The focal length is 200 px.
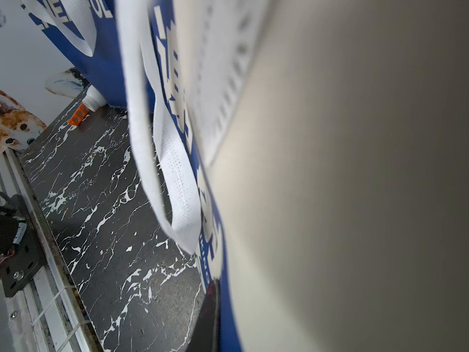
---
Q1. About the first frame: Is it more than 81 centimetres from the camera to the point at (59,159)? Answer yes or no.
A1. no

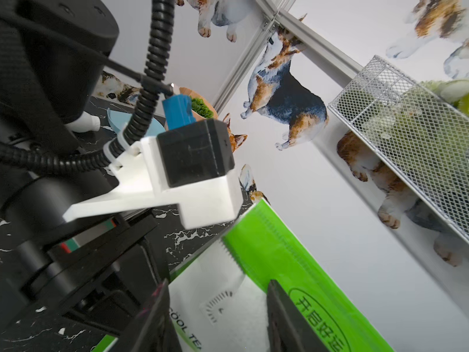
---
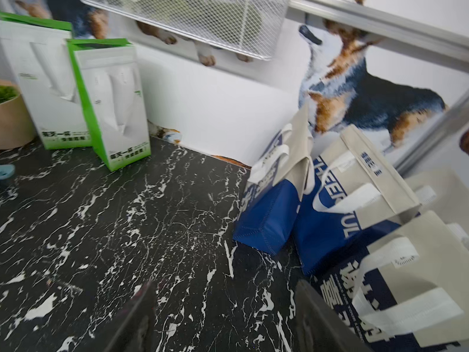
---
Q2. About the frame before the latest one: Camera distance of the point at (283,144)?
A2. The depth is 62.7 centimetres.

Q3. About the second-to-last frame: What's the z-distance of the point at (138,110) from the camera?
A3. Somewhere near 9.1 centimetres.

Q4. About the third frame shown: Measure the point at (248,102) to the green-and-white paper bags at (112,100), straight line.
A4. Looks like 33.2 centimetres.

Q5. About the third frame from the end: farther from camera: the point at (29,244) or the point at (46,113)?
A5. The point at (46,113) is more distant.

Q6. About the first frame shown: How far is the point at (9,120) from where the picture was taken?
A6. About 47.6 centimetres from the camera.

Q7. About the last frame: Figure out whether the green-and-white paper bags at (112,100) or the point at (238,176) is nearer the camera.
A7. That's the green-and-white paper bags at (112,100).

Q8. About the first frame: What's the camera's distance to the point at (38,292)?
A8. About 27.8 centimetres.

